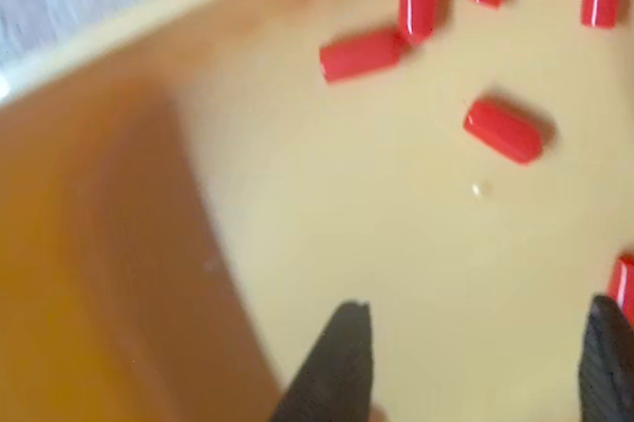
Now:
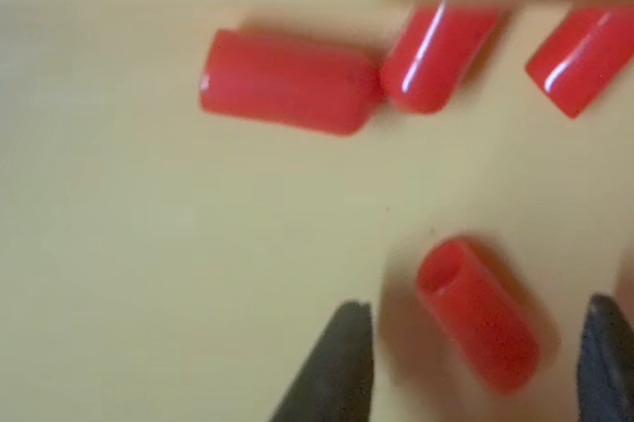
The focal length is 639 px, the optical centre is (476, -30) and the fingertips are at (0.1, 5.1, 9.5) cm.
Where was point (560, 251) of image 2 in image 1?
[536, 82]
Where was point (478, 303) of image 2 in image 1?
[500, 126]
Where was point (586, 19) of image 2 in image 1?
out of view
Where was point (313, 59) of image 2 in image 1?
[367, 40]
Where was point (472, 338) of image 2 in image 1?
[502, 144]
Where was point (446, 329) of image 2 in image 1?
[487, 146]
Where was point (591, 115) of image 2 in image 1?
[510, 3]
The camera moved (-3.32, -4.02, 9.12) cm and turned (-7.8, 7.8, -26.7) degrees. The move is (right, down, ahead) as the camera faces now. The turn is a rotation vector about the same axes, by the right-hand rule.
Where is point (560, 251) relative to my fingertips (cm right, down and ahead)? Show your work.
In image 1: (536, 82)
Lens distortion: small
Without the rotation = (536, 82) rotated by (7.8, -7.8, 26.7) degrees = (415, -8)
Shift in y = -8 − 251 = -259 px
Pixels from centre = -8 − (-30) = 22 px
Depth = (focal length × move down − pixels from centre × move ahead) / shift = (639 × (-4.02) − 22 × 9.12) / (-259) = (-2568.78 − 200.64) / (-259) = -2769.42 / (-259) = 10.7 cm
Right of the camera ≈ 1.4 cm
Down from the camera ≈ 4.4 cm
Offset = (right, down, depth) − fingertips = (1.4, 4.4, 10.7) − (0.1, 5.1, 9.5) = (1.3, -0.7, 1.2) cm
Between the fingers? maybe
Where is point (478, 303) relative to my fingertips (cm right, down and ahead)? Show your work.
In image 1: (500, 126)
Lens distortion: small
Without the rotation = (500, 126) rotated by (7.8, -7.8, 26.7) degrees = (364, 15)
Shift in y = 15 − 303 = -288 px
Pixels from centre = 15 − (-30) = 45 px
Depth = (focal length × move down − pixels from centre × move ahead) / shift = (639 × (-4.02) − 45 × 9.12) / (-288) = (-2568.78 − 410.4) / (-288) = -2979.18 / (-288) = 10.3 cm
Right of the camera ≈ 0.0 cm
Down from the camera ≈ 5.0 cm
Offset = (right, down, depth) − fingertips = (0.0, 5.0, 10.3) − (0.1, 5.1, 9.5) = (-0.1, -0.1, 0.8) cm
Between the fingers? maybe
